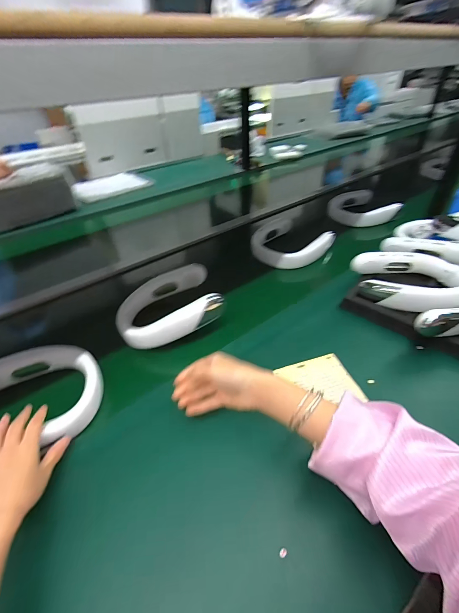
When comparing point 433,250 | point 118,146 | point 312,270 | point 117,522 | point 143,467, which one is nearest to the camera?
point 117,522

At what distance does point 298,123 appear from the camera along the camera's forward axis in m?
1.970

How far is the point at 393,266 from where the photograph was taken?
643 millimetres

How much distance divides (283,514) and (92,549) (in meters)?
0.229

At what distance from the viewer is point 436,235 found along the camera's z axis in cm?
76.7

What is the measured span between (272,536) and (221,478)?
90mm

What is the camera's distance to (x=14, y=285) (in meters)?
1.193

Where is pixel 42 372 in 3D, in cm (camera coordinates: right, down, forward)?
(-33.3, 11.7, 52.3)

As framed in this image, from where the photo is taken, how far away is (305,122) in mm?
2023

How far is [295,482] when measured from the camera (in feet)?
1.254

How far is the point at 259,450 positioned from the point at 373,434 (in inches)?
6.85

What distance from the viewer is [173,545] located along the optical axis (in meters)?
0.356

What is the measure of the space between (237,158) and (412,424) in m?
1.587

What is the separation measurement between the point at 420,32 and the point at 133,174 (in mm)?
1305

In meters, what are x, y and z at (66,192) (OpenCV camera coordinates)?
(-0.608, -0.426, 1.092)

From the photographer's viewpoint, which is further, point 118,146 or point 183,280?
point 118,146

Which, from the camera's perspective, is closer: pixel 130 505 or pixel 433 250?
pixel 130 505

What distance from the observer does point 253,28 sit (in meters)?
0.334

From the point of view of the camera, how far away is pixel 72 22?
9.06 inches

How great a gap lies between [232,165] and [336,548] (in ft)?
5.330

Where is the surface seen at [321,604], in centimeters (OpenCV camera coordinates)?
(9.9, 32.0, 31.4)

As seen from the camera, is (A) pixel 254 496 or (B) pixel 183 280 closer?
(A) pixel 254 496

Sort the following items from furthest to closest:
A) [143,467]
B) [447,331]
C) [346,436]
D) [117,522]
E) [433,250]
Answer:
1. [433,250]
2. [447,331]
3. [143,467]
4. [117,522]
5. [346,436]
